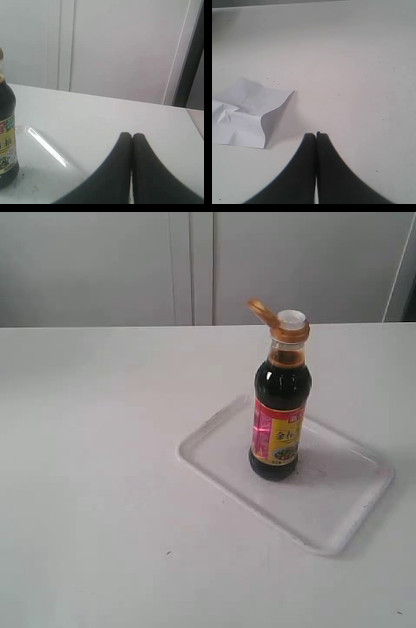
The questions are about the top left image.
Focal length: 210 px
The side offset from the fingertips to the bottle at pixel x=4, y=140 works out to 18.8 cm left.
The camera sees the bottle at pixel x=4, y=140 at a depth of 31.8 cm.
